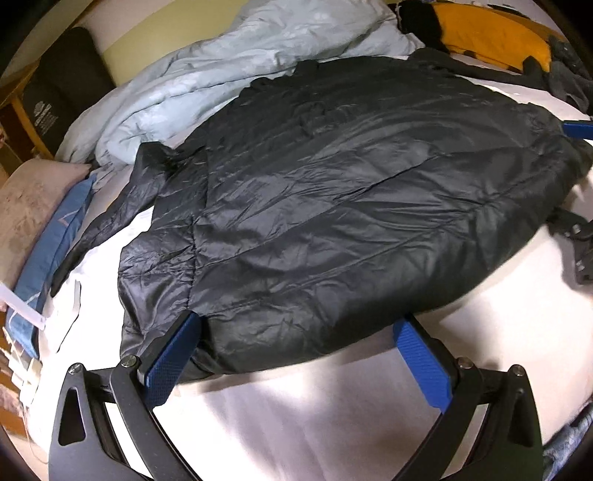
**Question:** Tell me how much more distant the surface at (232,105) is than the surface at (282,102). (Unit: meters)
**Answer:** 0.088

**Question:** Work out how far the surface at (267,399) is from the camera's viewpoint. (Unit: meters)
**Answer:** 0.104

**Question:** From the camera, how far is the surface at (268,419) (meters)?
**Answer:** 0.096

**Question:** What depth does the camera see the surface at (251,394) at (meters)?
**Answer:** 0.108

